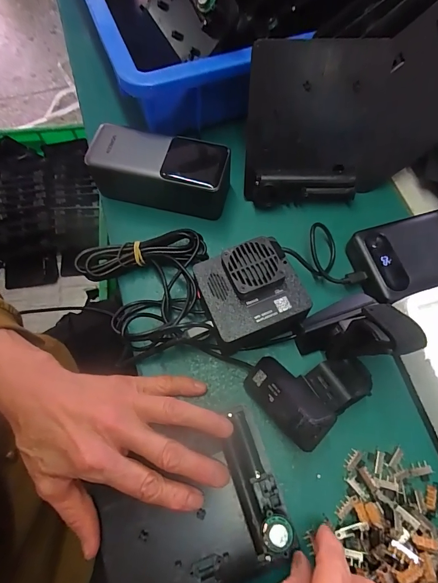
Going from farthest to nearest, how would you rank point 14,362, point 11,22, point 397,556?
point 11,22, point 14,362, point 397,556

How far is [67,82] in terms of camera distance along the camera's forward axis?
4.977 ft

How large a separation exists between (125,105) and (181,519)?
0.411m

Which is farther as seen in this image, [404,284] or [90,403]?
[404,284]

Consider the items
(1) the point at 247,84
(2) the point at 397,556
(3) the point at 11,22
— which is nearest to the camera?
(2) the point at 397,556

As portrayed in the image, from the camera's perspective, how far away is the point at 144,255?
0.306 m

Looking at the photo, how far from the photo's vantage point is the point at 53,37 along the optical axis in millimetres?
1618

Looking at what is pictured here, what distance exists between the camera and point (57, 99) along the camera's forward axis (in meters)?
1.457

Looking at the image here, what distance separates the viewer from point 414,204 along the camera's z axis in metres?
0.351

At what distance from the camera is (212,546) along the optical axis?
0.240 meters

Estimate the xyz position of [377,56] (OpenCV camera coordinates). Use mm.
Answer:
(122, -182, 260)

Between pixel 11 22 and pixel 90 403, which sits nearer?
pixel 90 403

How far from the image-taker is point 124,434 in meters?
0.230

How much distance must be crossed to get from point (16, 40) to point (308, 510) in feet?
7.356

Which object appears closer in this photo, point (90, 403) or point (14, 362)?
point (90, 403)

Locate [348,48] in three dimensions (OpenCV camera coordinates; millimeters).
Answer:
(97, -182, 253)

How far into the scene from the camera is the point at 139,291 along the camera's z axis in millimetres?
325

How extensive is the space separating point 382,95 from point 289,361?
24.1cm

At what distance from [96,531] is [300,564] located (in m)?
0.141

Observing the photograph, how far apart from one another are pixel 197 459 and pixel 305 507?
88 millimetres

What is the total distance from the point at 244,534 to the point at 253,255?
20.4 centimetres

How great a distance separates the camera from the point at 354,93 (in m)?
0.283

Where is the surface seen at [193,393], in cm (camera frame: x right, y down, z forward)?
(-2.1, 8.2, 27.0)
